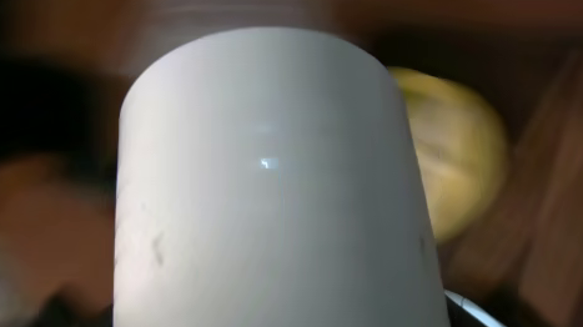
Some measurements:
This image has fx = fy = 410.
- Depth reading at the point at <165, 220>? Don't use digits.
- Seven centimetres
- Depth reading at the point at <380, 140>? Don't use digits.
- Eight centimetres
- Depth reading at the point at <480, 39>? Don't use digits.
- Forty-one centimetres
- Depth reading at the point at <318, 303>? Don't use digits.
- Six centimetres
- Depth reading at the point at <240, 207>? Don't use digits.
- Six centimetres
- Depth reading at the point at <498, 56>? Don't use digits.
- Forty centimetres
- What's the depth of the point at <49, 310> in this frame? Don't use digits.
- Sixty-three centimetres
